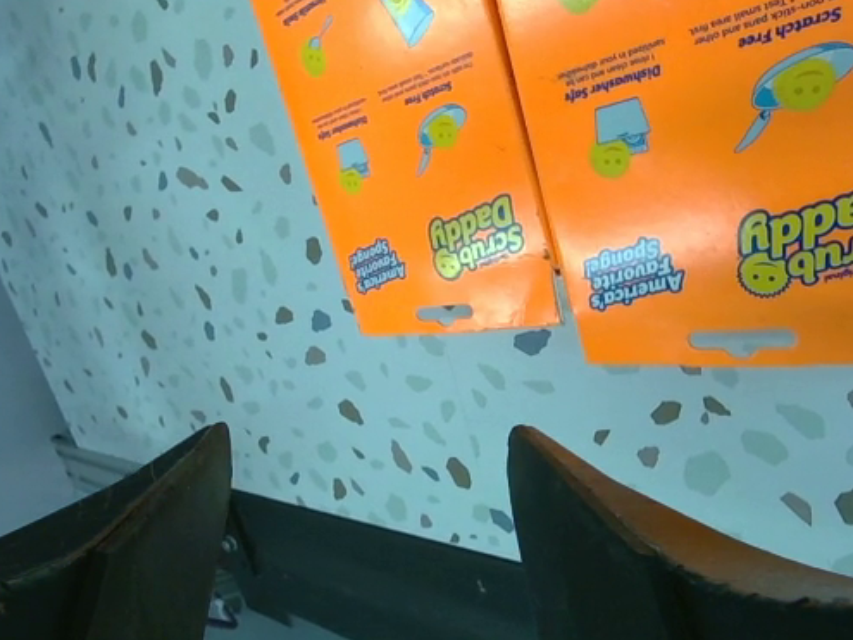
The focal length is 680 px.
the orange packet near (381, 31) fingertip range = 0.149 m
